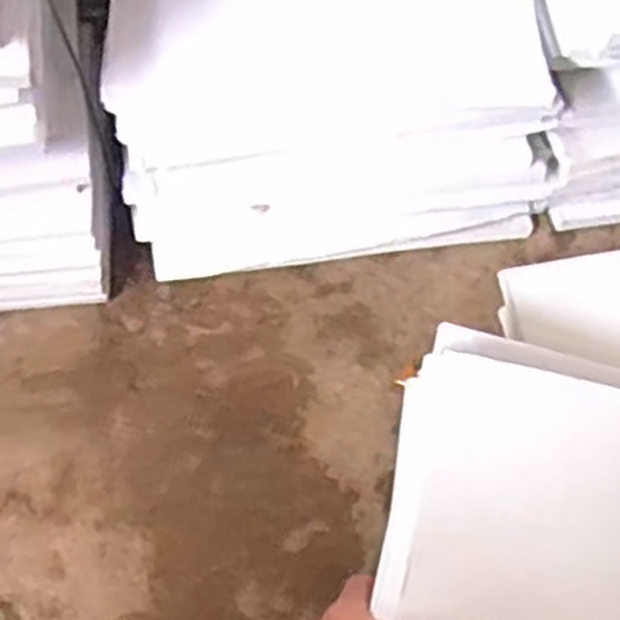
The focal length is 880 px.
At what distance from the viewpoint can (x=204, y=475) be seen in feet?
1.88

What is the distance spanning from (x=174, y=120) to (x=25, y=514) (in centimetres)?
26.6

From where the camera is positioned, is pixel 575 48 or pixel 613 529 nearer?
pixel 613 529

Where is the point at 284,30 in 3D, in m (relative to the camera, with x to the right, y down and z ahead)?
(-0.016, -0.176, 0.544)

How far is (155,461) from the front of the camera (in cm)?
57.5

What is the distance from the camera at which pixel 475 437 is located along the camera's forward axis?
1.549 feet

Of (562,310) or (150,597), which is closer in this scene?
(150,597)

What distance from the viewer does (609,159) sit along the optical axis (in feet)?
2.01

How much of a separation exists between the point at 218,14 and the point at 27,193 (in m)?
0.17

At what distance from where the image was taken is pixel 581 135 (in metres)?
0.59

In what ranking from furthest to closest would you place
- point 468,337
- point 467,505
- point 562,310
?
point 562,310 → point 468,337 → point 467,505

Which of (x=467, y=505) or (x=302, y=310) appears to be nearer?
(x=467, y=505)

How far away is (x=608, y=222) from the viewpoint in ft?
2.16

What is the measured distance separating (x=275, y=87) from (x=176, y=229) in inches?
4.72

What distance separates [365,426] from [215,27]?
277 millimetres

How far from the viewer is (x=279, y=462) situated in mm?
581

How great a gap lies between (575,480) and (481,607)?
0.270ft

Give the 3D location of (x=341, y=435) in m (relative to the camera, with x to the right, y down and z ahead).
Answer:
(0.021, 0.084, 0.592)

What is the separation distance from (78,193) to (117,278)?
3.45 inches

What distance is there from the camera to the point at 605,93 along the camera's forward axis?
57.4cm

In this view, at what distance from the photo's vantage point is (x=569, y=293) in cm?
60.6

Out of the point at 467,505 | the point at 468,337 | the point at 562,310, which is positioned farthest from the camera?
the point at 562,310

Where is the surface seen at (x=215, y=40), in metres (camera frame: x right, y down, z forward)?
(-0.058, -0.167, 0.534)
